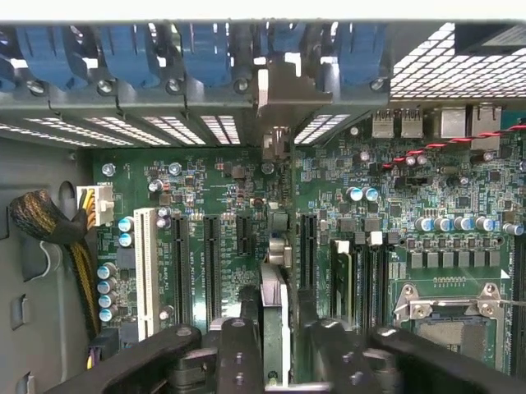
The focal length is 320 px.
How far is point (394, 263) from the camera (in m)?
0.211
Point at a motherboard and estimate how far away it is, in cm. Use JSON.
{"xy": [411, 247], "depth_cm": 21.1}
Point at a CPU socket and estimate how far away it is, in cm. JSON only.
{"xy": [456, 315], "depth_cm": 21.3}
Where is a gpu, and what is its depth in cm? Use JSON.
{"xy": [277, 304], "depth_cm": 13.3}
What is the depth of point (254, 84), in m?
0.096
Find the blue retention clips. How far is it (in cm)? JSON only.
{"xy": [206, 53], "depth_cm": 8.2}
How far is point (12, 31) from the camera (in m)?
0.084
